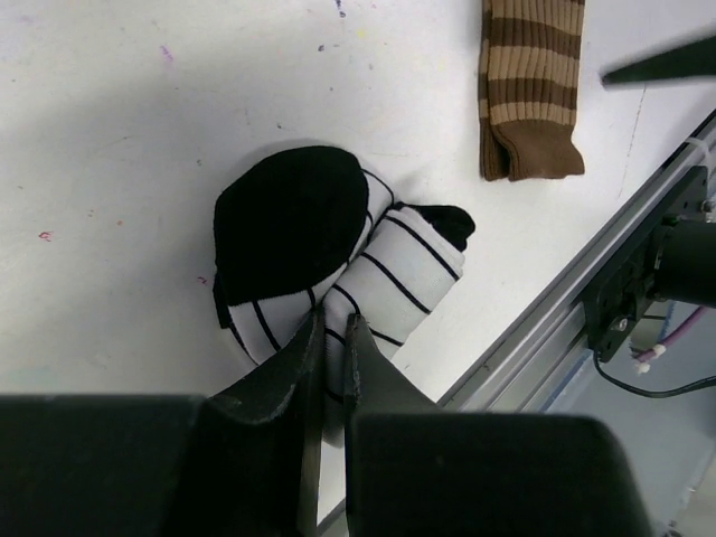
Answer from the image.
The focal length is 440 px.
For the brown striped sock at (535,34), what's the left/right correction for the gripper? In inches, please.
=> 3.4 in right
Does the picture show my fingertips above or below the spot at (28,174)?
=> Below
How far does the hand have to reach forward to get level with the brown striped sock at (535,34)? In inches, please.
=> Approx. 5.2 in
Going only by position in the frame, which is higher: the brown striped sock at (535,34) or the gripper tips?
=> The brown striped sock at (535,34)
